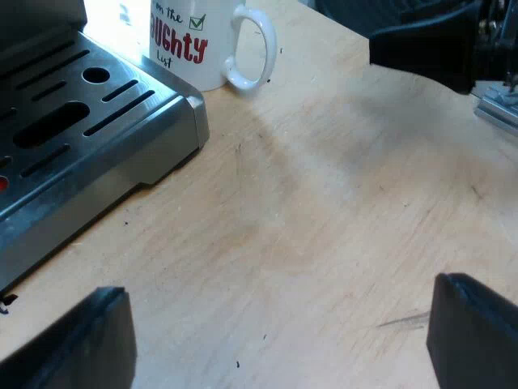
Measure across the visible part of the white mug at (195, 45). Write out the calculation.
True span ≈ 11.3 cm
Endpoints: (150, 45), (276, 45)
Apparent span = 276 − 150 = 126 px
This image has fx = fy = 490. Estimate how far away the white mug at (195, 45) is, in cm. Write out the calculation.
Depth = focal length × true span / apparent span = 490 × 11.3 / 126 = 43.9 cm
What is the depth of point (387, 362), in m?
0.328
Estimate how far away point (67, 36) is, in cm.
37.4
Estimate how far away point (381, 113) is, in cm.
50.1
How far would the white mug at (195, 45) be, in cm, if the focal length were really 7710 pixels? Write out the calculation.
Depth = focal length × true span / apparent span = 7710 × 11.3 / 126 = 691.5 cm
